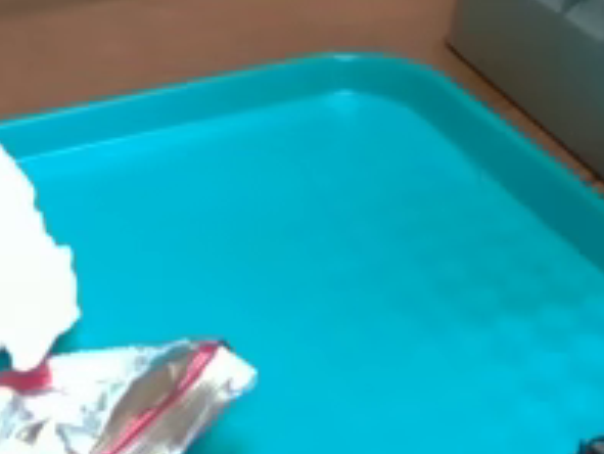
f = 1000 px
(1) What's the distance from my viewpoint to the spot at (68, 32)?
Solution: ~56.2 centimetres.
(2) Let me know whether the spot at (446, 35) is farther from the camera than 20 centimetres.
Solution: Yes.
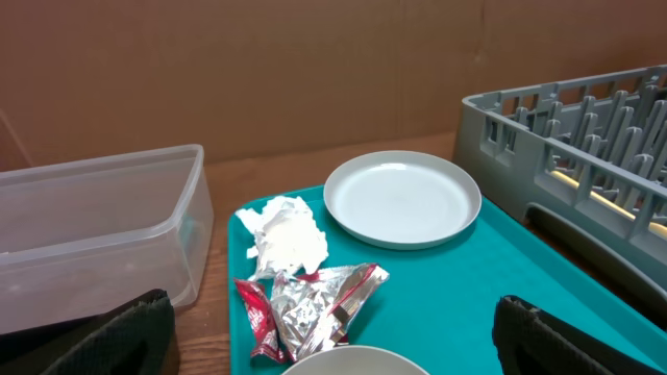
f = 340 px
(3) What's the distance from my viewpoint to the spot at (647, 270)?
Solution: ~26.0 centimetres.
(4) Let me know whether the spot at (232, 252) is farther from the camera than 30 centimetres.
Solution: Yes.
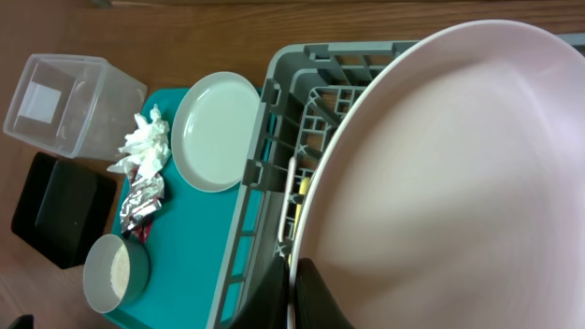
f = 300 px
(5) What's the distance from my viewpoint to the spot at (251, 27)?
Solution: ~51.4 centimetres.
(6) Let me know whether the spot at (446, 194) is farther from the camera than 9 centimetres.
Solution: Yes.
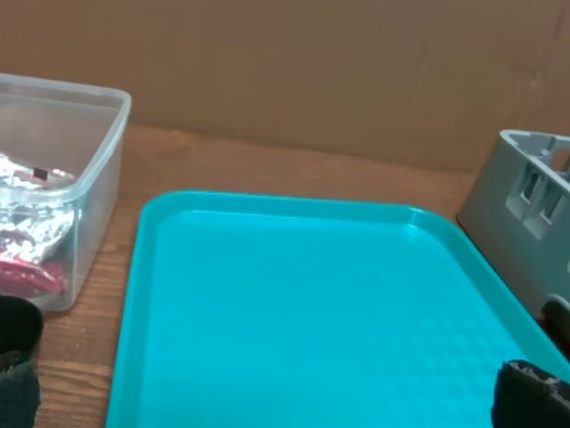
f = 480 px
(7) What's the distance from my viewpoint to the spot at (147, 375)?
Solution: ~28.9 centimetres.
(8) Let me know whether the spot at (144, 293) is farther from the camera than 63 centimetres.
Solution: No.
